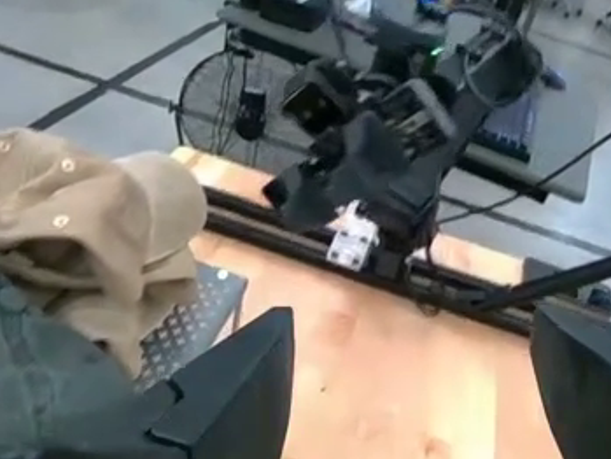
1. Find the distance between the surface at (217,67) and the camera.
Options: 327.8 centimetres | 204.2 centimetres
204.2 centimetres
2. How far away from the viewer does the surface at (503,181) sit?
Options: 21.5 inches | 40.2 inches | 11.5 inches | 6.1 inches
40.2 inches
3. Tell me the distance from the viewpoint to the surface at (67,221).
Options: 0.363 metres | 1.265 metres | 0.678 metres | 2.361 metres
0.363 metres
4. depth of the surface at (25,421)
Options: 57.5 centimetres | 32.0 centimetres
32.0 centimetres
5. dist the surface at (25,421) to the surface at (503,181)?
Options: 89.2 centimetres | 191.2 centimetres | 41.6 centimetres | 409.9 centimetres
89.2 centimetres
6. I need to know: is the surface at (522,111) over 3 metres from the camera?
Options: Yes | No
No
